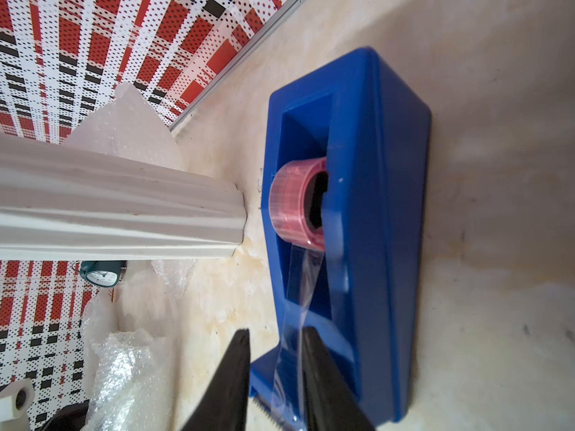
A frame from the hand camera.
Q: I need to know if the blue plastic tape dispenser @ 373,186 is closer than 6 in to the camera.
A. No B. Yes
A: B
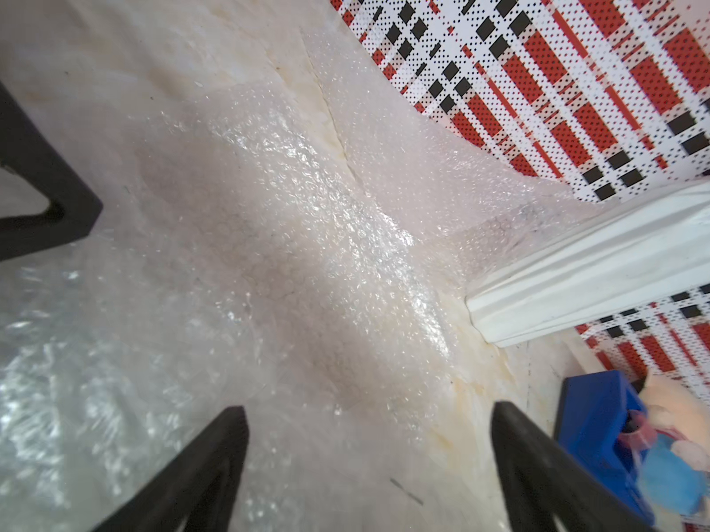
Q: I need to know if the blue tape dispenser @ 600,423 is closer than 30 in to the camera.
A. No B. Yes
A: B
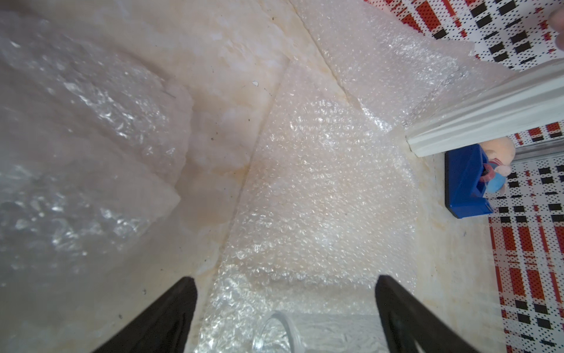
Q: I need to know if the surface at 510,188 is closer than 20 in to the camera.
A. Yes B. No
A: B
